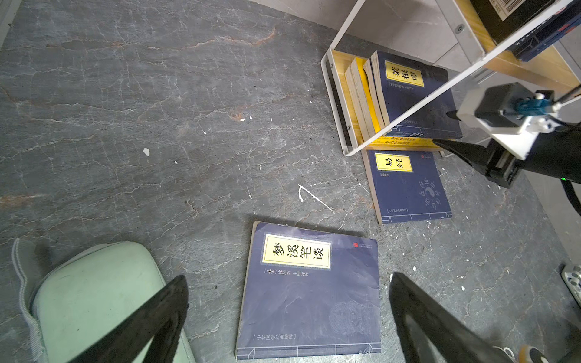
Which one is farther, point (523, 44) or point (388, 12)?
point (388, 12)

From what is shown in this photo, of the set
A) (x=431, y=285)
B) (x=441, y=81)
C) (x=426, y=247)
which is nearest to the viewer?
(x=431, y=285)

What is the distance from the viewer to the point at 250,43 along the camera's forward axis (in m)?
0.371

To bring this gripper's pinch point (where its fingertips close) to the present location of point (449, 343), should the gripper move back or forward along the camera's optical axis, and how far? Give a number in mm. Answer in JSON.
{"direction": "back", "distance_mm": 32}

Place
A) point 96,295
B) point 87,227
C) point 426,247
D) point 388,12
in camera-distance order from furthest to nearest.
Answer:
point 388,12 → point 426,247 → point 87,227 → point 96,295

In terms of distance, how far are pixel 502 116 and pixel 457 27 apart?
0.093 metres

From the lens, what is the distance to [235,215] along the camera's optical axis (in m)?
0.259

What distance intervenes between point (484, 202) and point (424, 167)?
0.205 meters

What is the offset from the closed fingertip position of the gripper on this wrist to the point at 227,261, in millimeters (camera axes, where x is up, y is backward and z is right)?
(-47, -145, -73)

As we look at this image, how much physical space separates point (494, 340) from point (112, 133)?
641mm

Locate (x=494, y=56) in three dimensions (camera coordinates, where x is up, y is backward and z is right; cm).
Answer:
(9.8, -18.3, 18.4)

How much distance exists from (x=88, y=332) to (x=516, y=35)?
403 mm

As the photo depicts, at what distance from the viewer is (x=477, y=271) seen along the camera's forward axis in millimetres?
385

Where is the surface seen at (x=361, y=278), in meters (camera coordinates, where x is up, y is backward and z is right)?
(-0.137, -0.280, 0.098)

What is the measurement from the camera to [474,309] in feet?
1.146

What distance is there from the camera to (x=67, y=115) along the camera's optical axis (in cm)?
22.9

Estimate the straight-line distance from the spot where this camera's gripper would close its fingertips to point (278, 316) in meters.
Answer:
0.174

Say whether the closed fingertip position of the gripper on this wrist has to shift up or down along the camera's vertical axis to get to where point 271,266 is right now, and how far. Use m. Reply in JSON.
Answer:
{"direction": "down", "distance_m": 0.055}

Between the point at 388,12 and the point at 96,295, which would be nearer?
the point at 96,295

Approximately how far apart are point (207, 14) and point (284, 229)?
0.367 m

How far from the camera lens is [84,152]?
0.731ft

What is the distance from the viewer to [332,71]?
0.386 meters

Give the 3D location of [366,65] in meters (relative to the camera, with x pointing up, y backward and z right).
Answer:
(0.170, -0.347, 0.130)

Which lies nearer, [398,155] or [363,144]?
[363,144]

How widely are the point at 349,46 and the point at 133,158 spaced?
1.622 ft

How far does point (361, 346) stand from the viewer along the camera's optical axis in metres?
0.255

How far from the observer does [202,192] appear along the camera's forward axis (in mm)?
253
